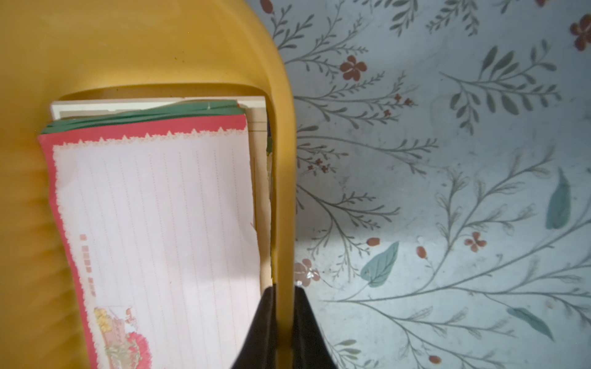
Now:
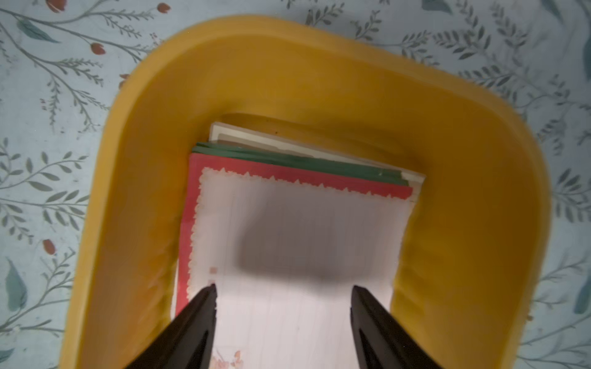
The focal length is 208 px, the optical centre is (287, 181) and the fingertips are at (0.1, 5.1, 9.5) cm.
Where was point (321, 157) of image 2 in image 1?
[148, 107]
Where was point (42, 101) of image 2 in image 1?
out of view
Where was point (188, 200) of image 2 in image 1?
[49, 178]
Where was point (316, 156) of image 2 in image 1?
[143, 108]
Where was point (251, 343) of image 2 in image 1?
[136, 300]
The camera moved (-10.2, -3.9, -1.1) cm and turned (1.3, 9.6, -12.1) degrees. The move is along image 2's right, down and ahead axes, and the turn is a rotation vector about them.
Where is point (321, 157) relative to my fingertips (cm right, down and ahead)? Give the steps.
Match in image 1: (148, 107)
Lens distortion: small
Corrected for the turn = (148, 107) rotated by (-1.3, -9.6, 12.1) degrees = (115, 68)
Shift in x = 115 - 321 = -206 px
Pixels from centre = 115 - 287 = -172 px
Depth = (focal length * move right - pixels from centre * move ahead) / shift = (208 * (-10.2) - (-172) * (-1.1)) / (-206) = (-2121.6 - 189.2) / (-206) = -2310.8 / (-206) = 11.2 cm
Right of the camera = (x - centre x) * depth / focal length = (321 - 287) * 11.2 / 208 = 1.8 cm
Down from the camera = (y - centre y) * depth / focal length = (157 - 181) * 11.2 / 208 = -1.3 cm
From the fingertips = (right, down, depth) - fingertips = (1.8, -1.3, 11.2) - (0.1, 5.1, 9.5) = (1.7, -6.4, 1.7) cm
Would the fingertips close on that exact spot? no
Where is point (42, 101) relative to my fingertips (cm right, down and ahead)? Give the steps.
Match in image 1: out of view, so can't triangulate
Depth ~ 12.0 cm
Right of the camera ~ -14.2 cm
Down from the camera ~ -4.3 cm
From the fingertips = (right, down, depth) - fingertips = (-14.2, -4.3, 12.0) - (0.1, 5.1, 9.5) = (-14.3, -9.4, 2.5) cm
Would the fingertips close on that exact spot? no
